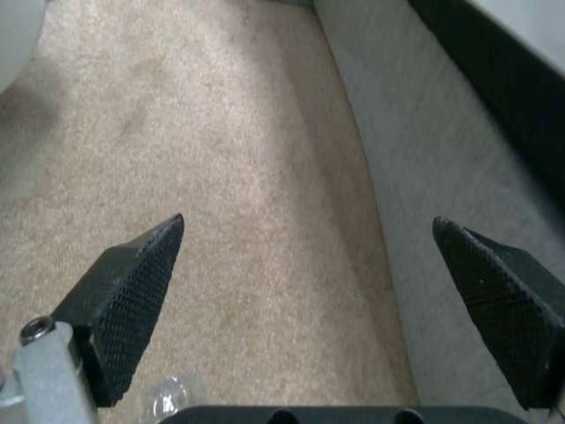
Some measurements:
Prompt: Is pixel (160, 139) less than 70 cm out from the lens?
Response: yes

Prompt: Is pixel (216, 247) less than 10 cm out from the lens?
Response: no

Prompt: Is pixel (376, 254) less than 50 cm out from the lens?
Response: yes

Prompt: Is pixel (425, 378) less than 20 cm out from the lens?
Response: no

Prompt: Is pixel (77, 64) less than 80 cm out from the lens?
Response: yes

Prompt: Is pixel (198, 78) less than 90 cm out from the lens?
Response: yes

